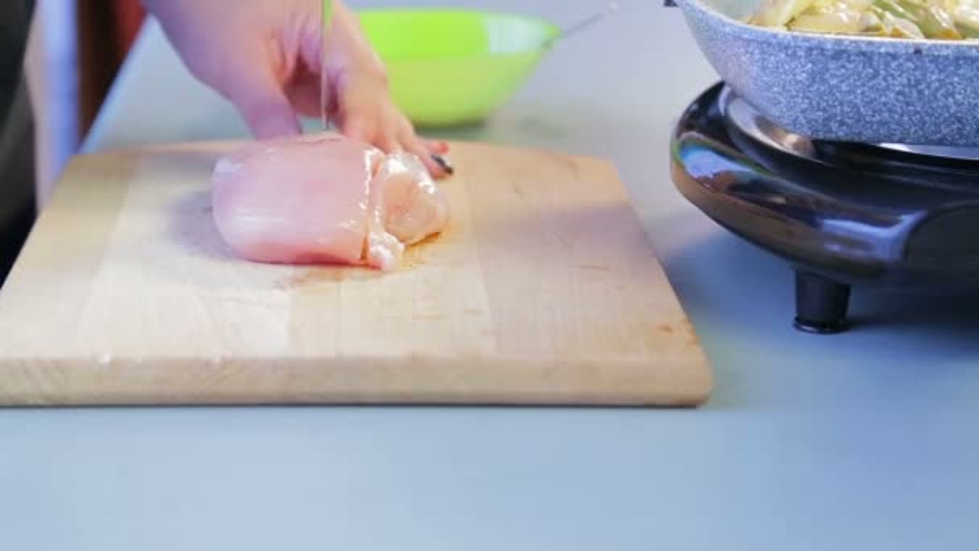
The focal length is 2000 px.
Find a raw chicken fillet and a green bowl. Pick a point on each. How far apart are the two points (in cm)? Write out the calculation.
Raw chicken fillet: pixel (324, 202), depth ~ 111.8 cm
Green bowl: pixel (454, 60), depth ~ 135.2 cm
Difference across the image ~ 12.5 cm
Depth difference = 135.2 - 111.8 = 23.4 cm
Straight-line distance = sqrt(difference across the image**2 + depth difference**2) = sqrt(12.5**2 + 23.4**2) = 26.5 cm
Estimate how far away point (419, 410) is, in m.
0.994
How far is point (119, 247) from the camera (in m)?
1.128
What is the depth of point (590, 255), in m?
1.135
